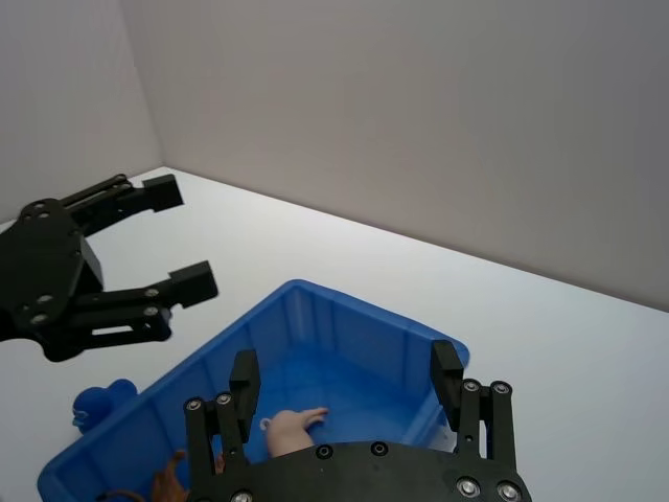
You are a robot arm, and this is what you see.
Can you tell me whether the point at [160, 386] or the point at [179, 38] is closer to the camera?
Pretty sure it's the point at [160, 386].
When you look at this picture and think about how far things are from the camera, which would you say is nearer, the point at [591, 433] or the point at [418, 145]?
The point at [591, 433], I think.
What is the distance between the point at [591, 433] and the point at [179, 38], measured point to point? No need to be exact.
They're about 78 centimeters apart.
So how far away from us is the point at [514, 137] in this picture? No need to be exact.
Roughly 45 centimeters from the viewpoint.
Estimate the depth separation of the point at [516, 163] relative to the point at [425, 409]. No need to be exact.
19 centimeters more distance.
